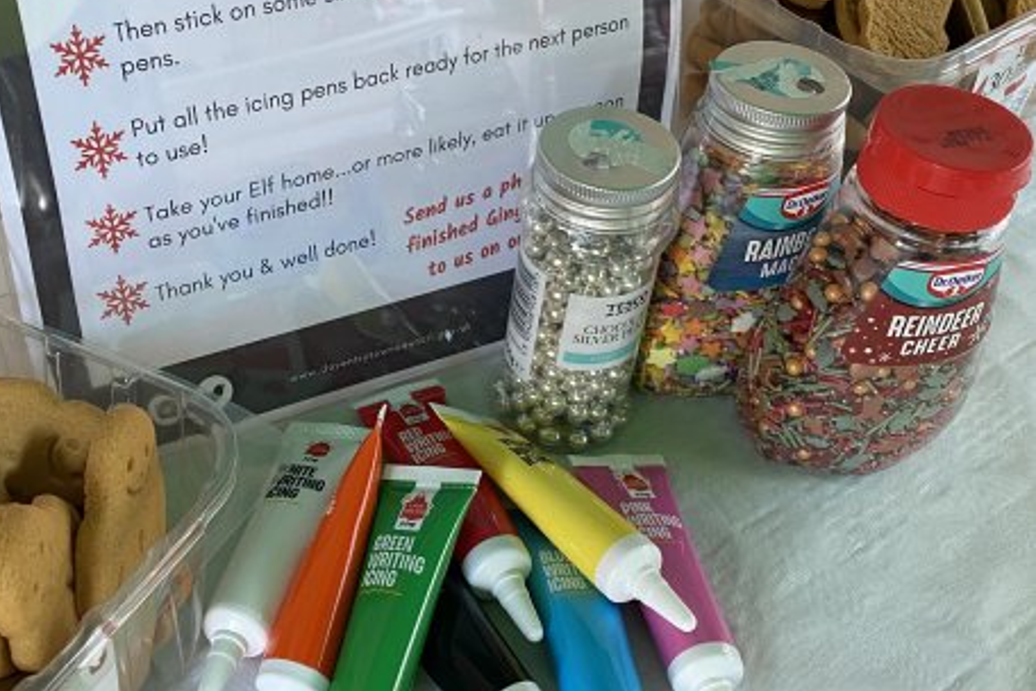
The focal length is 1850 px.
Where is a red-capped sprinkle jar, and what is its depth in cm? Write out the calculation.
Position in the image: (889, 287)
Endpoints: (807, 464), (980, 101)
Size in the image = √((980 − 807)² + (464 − 101)²) = 402 px
Real size ≈ 10.5 cm
Distance from the camera = focal length × real size / size in the image = 1850 × 10.5 / 402 = 48.3 cm
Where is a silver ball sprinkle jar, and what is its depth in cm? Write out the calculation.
Position in the image: (587, 273)
Endpoints: (550, 446), (619, 110)
Size in the image = √((619 − 550)² + (446 − 110)²) = 343 px
Real size ≈ 9.1 cm
Distance from the camera = focal length × real size / size in the image = 1850 × 9.1 / 343 = 49.1 cm
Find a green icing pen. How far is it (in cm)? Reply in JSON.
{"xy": [389, 628], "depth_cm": 45.3}
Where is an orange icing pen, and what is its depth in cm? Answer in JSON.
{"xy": [314, 612], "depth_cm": 45.7}
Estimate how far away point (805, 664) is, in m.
0.483
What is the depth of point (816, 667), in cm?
48.3
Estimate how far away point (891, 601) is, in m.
0.501
